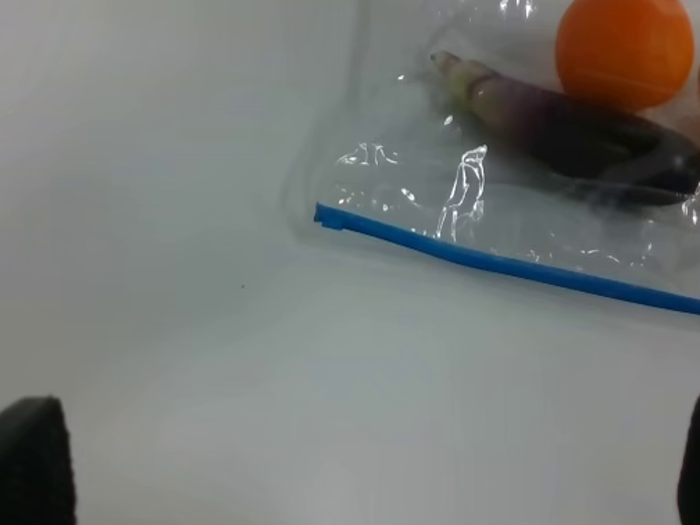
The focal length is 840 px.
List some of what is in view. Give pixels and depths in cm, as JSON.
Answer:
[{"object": "bag", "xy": [561, 189], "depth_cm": 45.5}]

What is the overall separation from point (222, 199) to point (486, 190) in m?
0.143

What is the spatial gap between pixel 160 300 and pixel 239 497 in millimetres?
106

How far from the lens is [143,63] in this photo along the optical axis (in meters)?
0.489

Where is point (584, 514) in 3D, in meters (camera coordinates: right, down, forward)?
(0.105, 0.113, 0.383)

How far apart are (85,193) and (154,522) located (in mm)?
175

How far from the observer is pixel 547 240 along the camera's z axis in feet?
1.473

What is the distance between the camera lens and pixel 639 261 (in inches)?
17.52

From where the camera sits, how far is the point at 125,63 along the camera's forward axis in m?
0.488

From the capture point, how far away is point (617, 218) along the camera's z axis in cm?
45.2

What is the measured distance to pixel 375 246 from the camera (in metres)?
0.443

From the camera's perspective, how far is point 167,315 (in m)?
0.420

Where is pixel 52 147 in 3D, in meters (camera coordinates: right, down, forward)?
(-0.161, -0.062, 0.459)

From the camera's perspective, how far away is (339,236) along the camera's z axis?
445 millimetres

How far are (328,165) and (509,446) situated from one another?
178mm
